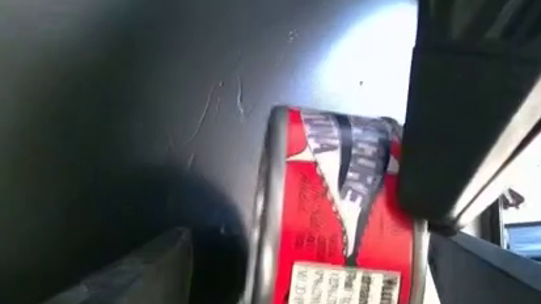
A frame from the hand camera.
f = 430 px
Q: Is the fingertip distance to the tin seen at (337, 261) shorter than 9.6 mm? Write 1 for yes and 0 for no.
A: 0
